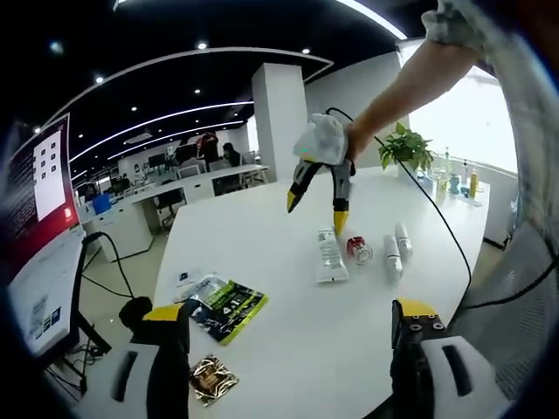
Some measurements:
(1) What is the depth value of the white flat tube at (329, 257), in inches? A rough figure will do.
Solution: 14 inches
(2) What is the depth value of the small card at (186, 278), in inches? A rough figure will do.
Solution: 14 inches
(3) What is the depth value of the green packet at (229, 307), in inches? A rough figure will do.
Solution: 11 inches
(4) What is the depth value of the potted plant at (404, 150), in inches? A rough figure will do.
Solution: 36 inches
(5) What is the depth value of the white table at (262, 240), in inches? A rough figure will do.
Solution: 19 inches
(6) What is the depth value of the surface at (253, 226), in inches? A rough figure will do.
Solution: 23 inches
